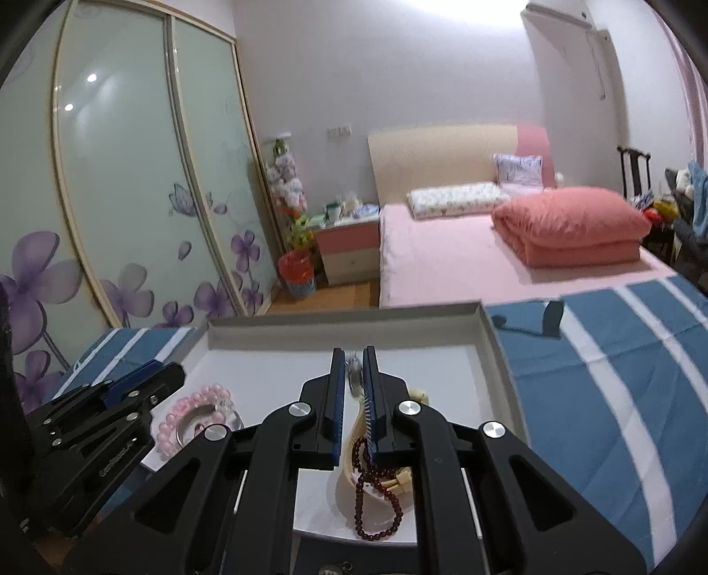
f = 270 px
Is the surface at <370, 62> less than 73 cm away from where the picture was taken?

no

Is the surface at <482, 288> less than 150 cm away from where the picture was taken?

yes

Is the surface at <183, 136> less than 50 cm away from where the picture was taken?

no

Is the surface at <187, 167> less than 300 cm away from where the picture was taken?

yes

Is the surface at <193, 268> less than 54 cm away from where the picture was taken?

no

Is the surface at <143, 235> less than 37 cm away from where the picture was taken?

no

